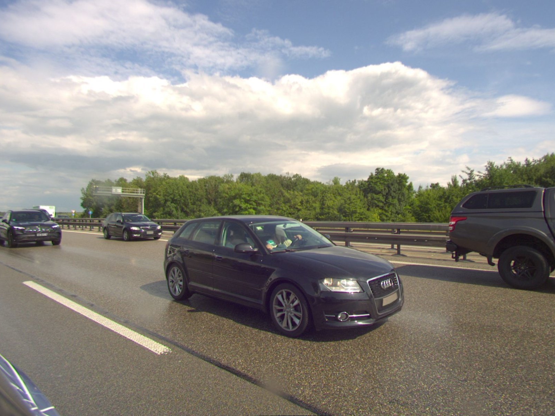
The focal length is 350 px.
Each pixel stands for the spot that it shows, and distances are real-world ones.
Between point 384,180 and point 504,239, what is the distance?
6129 centimetres

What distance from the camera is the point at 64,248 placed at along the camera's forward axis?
15446mm

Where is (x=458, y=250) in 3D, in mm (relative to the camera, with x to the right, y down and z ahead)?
(3632, 826, 6759)

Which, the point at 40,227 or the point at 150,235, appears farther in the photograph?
the point at 150,235

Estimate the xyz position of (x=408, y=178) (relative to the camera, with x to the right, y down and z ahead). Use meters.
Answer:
(25.70, -5.63, 66.71)

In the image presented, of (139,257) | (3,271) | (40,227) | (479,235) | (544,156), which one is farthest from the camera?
(544,156)

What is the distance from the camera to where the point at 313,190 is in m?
69.9

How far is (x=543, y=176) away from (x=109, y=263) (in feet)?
186

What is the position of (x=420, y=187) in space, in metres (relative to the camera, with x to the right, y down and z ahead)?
(32.65, -4.54, 77.14)

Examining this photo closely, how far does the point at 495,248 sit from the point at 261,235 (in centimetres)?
436

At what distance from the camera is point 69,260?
11.3 metres

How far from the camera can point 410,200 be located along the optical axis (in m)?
63.9

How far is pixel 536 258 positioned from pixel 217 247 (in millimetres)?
5545

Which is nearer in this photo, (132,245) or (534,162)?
(132,245)

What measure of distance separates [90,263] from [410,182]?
65.1 meters

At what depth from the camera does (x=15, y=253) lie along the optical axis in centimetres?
1364

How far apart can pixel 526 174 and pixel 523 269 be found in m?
54.2

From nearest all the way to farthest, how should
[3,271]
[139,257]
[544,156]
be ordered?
[3,271] < [139,257] < [544,156]

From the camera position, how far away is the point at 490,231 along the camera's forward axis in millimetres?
6374

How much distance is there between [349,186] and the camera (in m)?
69.9

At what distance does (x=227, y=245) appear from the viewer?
4761 millimetres

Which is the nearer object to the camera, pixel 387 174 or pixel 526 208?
pixel 526 208

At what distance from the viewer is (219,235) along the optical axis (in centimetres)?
559
